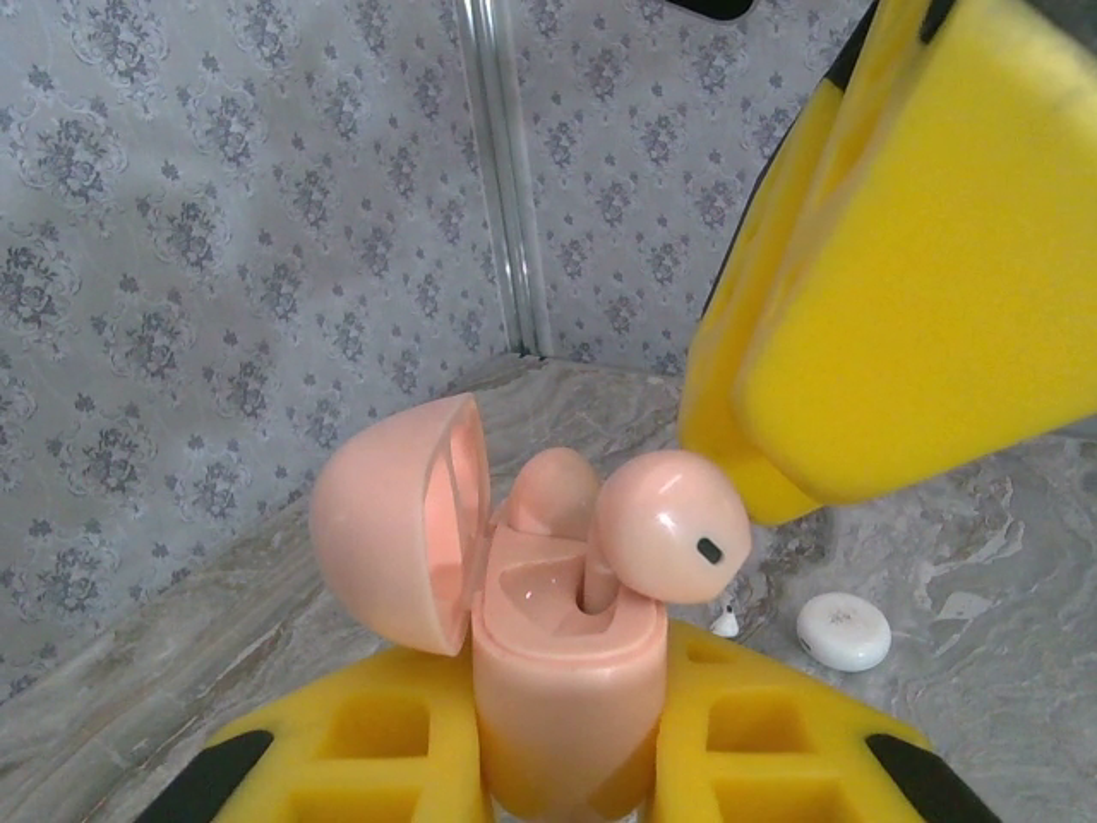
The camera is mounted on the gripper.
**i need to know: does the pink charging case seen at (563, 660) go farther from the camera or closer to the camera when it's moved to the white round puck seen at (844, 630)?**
farther

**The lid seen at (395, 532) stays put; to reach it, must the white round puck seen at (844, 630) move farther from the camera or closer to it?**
closer

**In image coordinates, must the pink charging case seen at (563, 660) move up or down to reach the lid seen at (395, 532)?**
up

